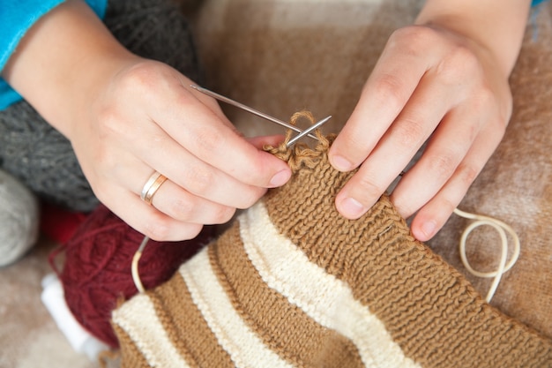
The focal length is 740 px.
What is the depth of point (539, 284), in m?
0.423
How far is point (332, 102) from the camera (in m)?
0.526
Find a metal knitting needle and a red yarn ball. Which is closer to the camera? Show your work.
Metal knitting needle: at (249, 109), depth ≈ 40.3 cm
Red yarn ball: at (111, 267), depth ≈ 48.7 cm
Compare the depths: 40.3 < 48.7
Answer: metal knitting needle
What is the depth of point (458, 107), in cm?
41.6
